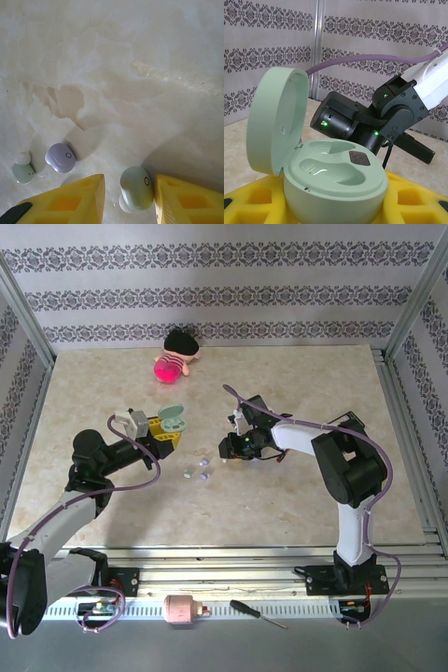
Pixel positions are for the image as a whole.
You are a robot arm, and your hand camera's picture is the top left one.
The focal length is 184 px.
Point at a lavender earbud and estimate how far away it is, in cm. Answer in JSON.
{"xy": [60, 157], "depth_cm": 12.2}
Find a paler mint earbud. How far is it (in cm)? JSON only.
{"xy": [23, 170], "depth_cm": 16.0}
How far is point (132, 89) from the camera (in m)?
0.095
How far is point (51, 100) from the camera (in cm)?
13.7
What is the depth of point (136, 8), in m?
0.087
